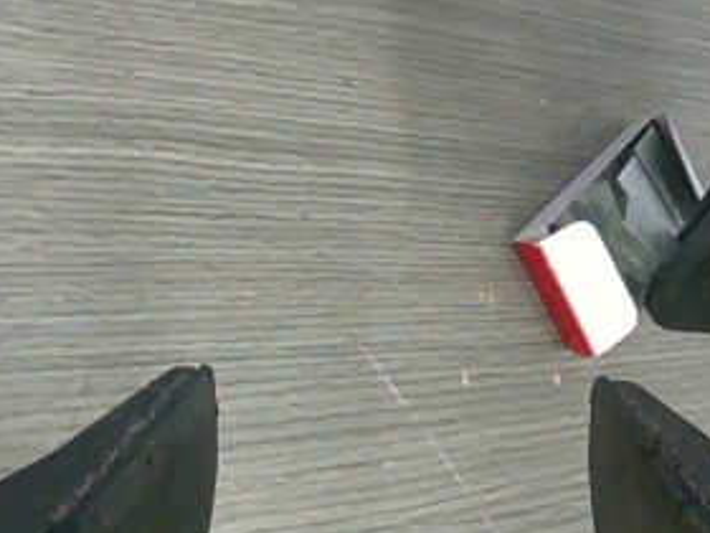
Operator: If I'm looking through this camera, how far away is the spot at pixel column 538, row 140?
Robot: The z-distance from the camera to the spot at pixel column 538, row 140 is 30.3 cm.
Operator: please estimate depth for the spot at pixel column 19, row 211
Robot: From the lens, the spot at pixel column 19, row 211 is about 20.9 cm away.
Operator: Which lies at the greater depth: the spot at pixel column 72, row 31 or the spot at pixel column 543, row 437?
Robot: Of the spot at pixel column 72, row 31 and the spot at pixel column 543, row 437, the more remote from the camera is the spot at pixel column 543, row 437.
Operator: Let me know the depth of the spot at pixel column 209, row 239.
Robot: The z-distance from the camera to the spot at pixel column 209, row 239 is 23.4 cm.
